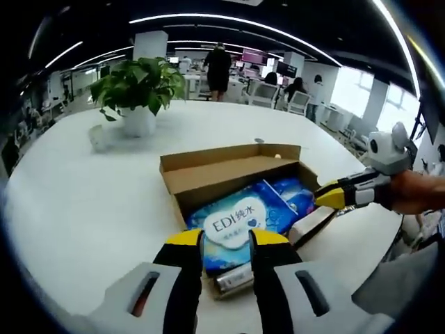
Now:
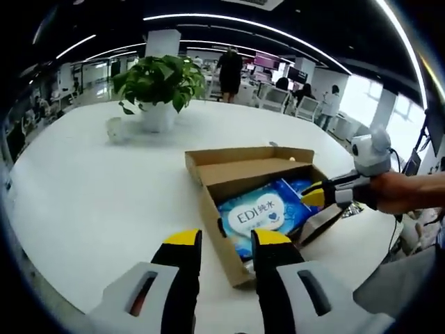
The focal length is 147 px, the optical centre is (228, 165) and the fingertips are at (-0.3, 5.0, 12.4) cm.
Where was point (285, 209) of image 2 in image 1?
[267, 214]
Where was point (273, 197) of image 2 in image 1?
[253, 201]
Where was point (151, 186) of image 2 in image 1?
[130, 193]
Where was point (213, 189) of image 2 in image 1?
[183, 197]
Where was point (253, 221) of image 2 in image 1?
[230, 229]
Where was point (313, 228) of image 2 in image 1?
[300, 234]
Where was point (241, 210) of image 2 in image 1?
[217, 217]
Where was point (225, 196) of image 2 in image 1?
[198, 203]
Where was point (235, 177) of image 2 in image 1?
[207, 182]
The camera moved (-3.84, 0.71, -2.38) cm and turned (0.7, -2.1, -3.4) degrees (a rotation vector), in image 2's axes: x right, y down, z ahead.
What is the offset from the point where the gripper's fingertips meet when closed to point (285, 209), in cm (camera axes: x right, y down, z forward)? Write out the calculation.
Match in image 1: (267, 214)
Lens distortion: too large to triangulate
Depth ≈ 26.0 cm
Right of the camera ≈ 11.1 cm
Down from the camera ≈ 8.6 cm
Offset = (right, down, depth) - fingertips = (11.1, 8.6, 26.0) - (-0.3, 5.0, 12.4) = (11.4, 3.6, 13.6) cm
If I closed now, would that point be between the fingertips? no
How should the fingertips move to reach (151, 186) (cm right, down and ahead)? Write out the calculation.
Match in image 1: (130, 193)
Lens distortion: too large to triangulate
Depth ≈ 31.4 cm
Right of the camera ≈ -18.3 cm
Down from the camera ≈ 4.9 cm
Offset = (right, down, depth) - fingertips = (-18.3, 4.9, 31.4) - (-0.3, 5.0, 12.4) = (-18.0, -0.1, 19.0) cm
If I closed now, would that point be between the fingertips? no
